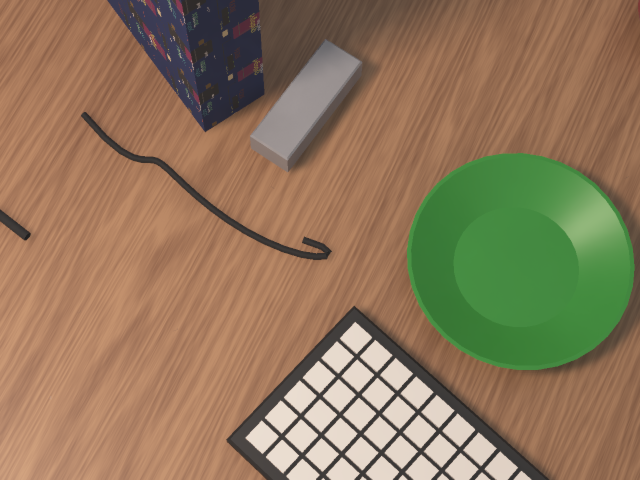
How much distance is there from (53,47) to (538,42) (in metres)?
0.374

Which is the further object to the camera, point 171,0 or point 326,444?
point 326,444

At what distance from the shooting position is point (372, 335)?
2.840 feet

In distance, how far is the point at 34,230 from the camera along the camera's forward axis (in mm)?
901

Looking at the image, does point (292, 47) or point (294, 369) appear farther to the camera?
point (292, 47)

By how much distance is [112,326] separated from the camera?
87.9 centimetres

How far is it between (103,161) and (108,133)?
2.3cm

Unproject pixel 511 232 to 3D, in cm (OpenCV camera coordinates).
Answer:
(14.0, -0.5, 90.2)

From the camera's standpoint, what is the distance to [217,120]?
0.923 meters

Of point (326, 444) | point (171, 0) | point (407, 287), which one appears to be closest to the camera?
point (171, 0)

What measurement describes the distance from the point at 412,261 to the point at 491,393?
0.355ft

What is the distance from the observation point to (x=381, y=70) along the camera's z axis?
947 millimetres

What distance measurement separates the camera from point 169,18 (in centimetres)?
79.9

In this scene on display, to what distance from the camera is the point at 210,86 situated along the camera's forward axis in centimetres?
86.6

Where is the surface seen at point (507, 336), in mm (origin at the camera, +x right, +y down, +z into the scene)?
(133, 68, 873)

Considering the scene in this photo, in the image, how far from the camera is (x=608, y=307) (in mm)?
871
